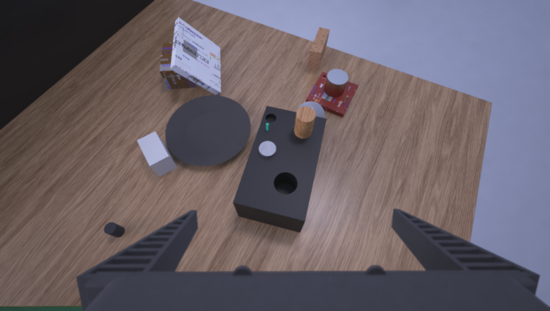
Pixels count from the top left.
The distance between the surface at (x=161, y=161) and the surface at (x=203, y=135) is 10 cm.
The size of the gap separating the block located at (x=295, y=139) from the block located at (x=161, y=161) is 14 cm.
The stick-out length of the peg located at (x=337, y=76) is 4 cm.
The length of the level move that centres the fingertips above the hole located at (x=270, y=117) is 24 cm.
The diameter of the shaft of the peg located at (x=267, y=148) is 3 cm.
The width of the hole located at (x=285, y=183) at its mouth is 4 cm.
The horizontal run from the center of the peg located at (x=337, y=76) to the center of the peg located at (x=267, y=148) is 23 cm.
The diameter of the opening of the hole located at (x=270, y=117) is 2 cm.
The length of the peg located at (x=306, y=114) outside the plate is 5 cm.
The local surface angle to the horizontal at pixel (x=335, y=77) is 0°.
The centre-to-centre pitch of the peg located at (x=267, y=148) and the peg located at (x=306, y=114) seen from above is 7 cm.
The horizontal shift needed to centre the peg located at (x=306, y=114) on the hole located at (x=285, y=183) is 10 cm.
